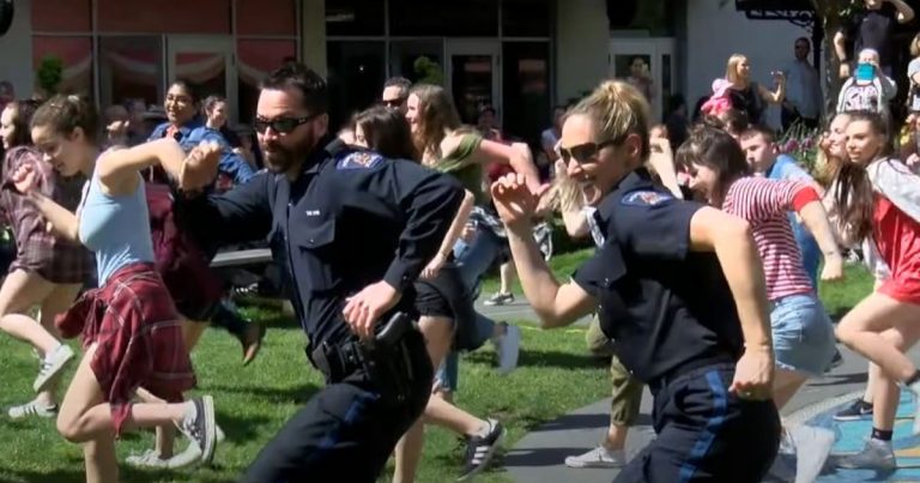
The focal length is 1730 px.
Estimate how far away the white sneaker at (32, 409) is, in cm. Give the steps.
Edges: (7, 410), (57, 408)
Physical span across the view ≈ 25.7 cm
Span in pixels = √((57 − 7)² + (410 − 408)²) = 50 px
Distance from the camera = focal length × physical span ÷ span in pixels = 1730 × 25.7 ÷ 50 = 889.2 cm
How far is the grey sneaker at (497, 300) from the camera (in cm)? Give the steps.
Edges: (483, 301), (514, 298)
Physical span across the view ≈ 26.2 cm
Span in pixels = √((514 − 483)² + (301 − 298)²) = 31 px
Distance from the camera = focal length × physical span ÷ span in pixels = 1730 × 26.2 ÷ 31 = 1462.1 cm
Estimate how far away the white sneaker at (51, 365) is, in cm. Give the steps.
Edges: (69, 346), (33, 388)
Physical span across the view ≈ 28.4 cm
Span in pixels = √((69 − 33)² + (388 − 346)²) = 55 px
Distance from the camera = focal length × physical span ÷ span in pixels = 1730 × 28.4 ÷ 55 = 893.3 cm
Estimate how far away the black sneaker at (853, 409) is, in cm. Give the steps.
Edges: (832, 416), (872, 412)
Physical span across the view ≈ 21.0 cm
Span in pixels = √((872 − 832)² + (416 − 412)²) = 40 px
Distance from the camera = focal length × physical span ÷ span in pixels = 1730 × 21.0 ÷ 40 = 908.2 cm
